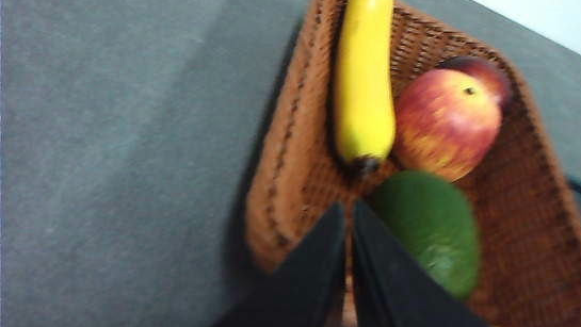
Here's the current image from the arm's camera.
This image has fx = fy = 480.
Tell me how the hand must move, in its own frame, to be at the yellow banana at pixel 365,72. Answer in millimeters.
Move 10 mm to the right, 25 mm down and 202 mm forward.
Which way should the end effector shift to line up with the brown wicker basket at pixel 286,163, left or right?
Looks like left.
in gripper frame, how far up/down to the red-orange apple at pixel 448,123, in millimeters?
Move the gripper 48 mm down.
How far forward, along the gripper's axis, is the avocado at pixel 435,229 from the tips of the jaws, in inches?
Still 3 in.
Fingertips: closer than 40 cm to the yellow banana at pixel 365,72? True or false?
True
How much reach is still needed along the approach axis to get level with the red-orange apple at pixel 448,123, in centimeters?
Approx. 17 cm.
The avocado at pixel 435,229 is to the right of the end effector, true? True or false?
True
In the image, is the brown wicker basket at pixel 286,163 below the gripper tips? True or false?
False.
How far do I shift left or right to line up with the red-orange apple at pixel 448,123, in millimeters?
My estimate is 61 mm to the right.
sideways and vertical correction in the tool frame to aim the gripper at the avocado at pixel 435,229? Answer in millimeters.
The alignment correction needed for the avocado at pixel 435,229 in the gripper's own frame is 40 mm to the right and 67 mm down.
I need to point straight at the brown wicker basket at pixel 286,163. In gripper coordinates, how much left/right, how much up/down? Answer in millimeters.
To center the brown wicker basket at pixel 286,163 on the tool axis, the gripper moves 29 mm to the left and 30 mm down.
